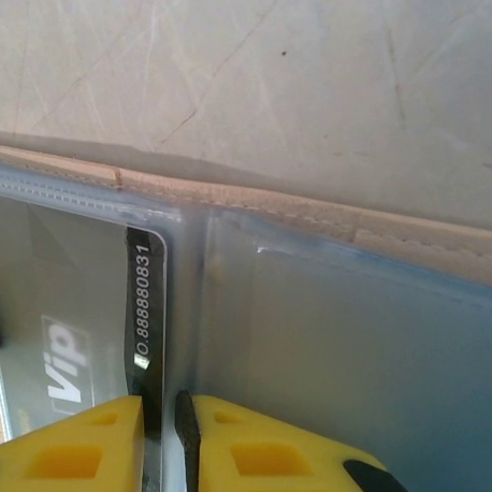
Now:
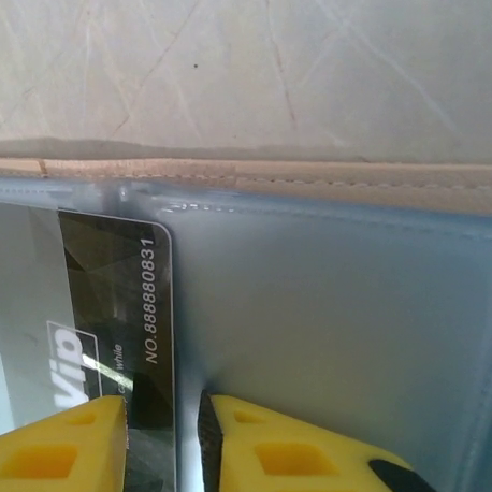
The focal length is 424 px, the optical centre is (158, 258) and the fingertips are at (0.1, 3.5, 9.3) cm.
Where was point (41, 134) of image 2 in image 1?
[91, 128]
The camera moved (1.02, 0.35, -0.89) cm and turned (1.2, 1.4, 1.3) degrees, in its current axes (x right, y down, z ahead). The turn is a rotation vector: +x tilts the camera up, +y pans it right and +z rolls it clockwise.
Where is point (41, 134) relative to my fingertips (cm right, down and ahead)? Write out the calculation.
In image 1: (91, 128)
Lens distortion: small
Without the rotation = (91, 128) rotated by (-1.2, -1.4, -1.3) degrees = (78, 139)
Parallax in x = 78 - 41 = 37 px
Pixels from centre = 78 - 158 = -80 px
Depth = (focal length * move right - pixels from centre * move ahead) / parallax = (424 * 1.02 - (-80) * (-0.89)) / 37 = (432.48 - 71.2) / 37 = 361.28 / 37 = 9.8 cm
Right of the camera = (x - centre x) * depth / focal length = (41 - 158) * 9.8 / 424 = -2.7 cm
Down from the camera = (y - centre y) * depth / focal length = (134 - 258) * 9.8 / 424 = -2.9 cm
Offset = (right, down, depth) - fingertips = (-2.7, -2.9, 9.8) - (0.1, 3.5, 9.3) = (-2.8, -6.4, 0.5) cm
Between the fingers? no
